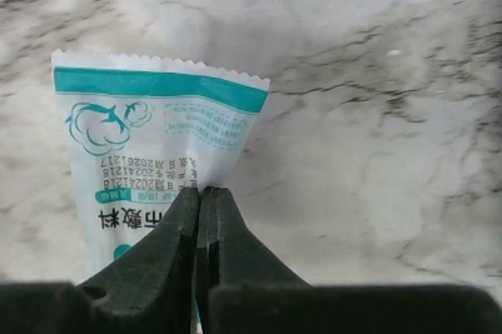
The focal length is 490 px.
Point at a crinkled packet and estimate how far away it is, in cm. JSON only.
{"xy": [155, 126], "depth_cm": 14.1}
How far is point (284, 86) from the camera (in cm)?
18.2
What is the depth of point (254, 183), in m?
0.201
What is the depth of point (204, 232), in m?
0.105
